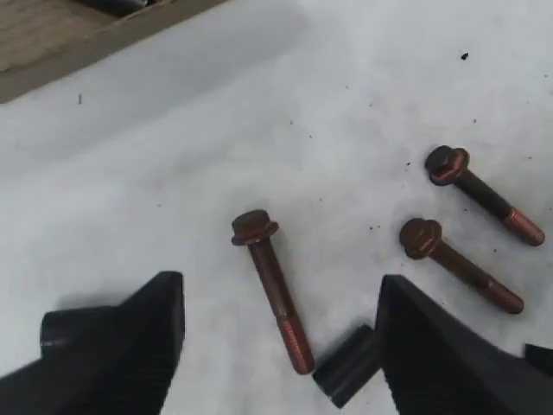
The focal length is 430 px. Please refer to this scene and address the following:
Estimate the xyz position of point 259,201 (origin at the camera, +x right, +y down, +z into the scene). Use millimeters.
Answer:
(-8, 6, 188)

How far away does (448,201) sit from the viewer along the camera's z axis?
0.684 ft

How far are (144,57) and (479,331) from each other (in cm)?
20.3

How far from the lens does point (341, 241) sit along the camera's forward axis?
19.6 cm

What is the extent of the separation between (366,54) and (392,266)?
0.327ft

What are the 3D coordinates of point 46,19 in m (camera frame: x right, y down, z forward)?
(-0.089, -0.065, 0.166)

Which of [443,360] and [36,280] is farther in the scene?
[36,280]

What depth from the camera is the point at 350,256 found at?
7.78 inches

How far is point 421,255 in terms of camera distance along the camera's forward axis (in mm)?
193

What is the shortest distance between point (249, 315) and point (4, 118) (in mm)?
125

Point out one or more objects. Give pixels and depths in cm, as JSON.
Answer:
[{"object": "black sleeve", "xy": [346, 378], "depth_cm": 18.4}, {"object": "loose copper bolt", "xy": [273, 290], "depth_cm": 17.9}]

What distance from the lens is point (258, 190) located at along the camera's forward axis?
18.7cm

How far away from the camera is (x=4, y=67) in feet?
0.438

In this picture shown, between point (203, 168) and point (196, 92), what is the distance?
0.032 m

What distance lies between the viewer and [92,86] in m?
0.171

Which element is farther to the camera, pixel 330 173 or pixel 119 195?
pixel 330 173

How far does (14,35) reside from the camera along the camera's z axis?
0.163 metres

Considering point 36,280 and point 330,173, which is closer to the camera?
point 36,280
